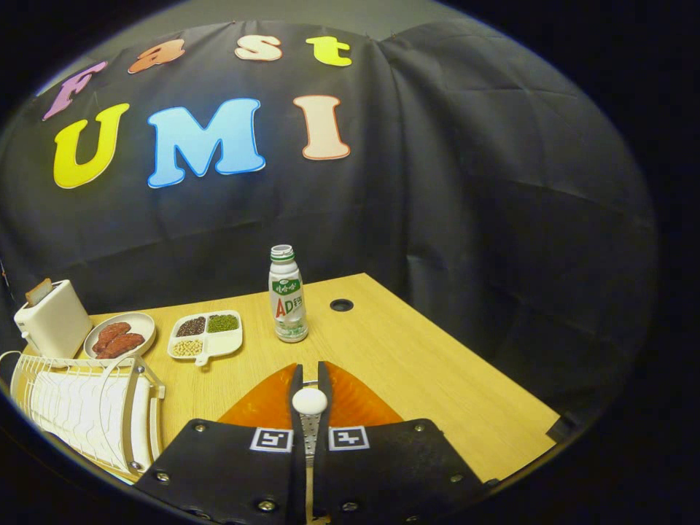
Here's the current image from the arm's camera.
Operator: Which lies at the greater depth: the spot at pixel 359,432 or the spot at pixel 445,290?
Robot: The spot at pixel 445,290
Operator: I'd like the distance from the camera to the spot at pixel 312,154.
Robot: 0.708 m
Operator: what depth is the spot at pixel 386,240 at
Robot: 0.909 m
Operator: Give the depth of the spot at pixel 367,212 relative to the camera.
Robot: 0.847 m
